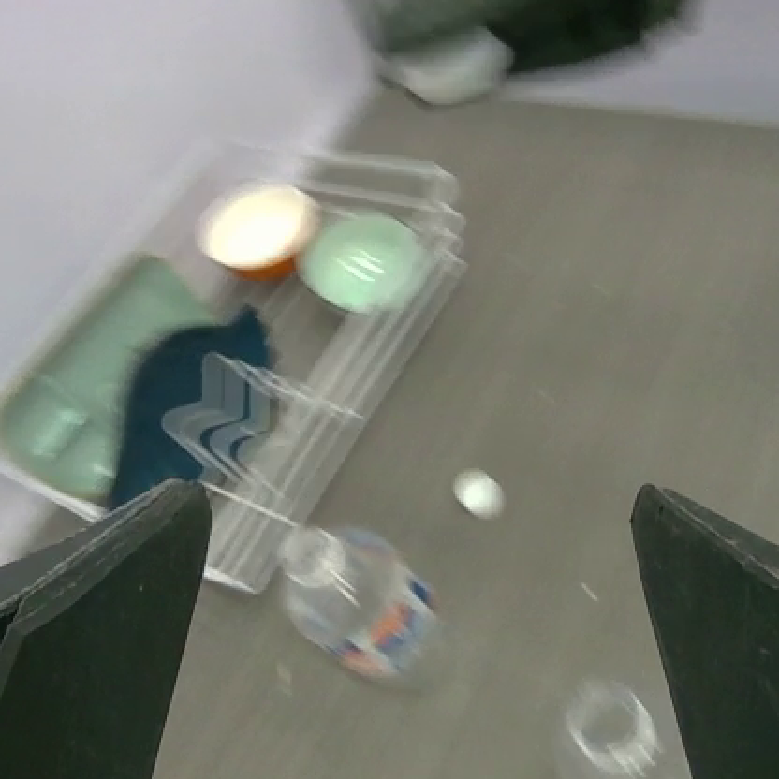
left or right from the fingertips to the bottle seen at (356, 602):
Left
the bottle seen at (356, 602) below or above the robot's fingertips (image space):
Below
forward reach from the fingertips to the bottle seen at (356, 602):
9 centimeters
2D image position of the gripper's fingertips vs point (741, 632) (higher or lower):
Higher
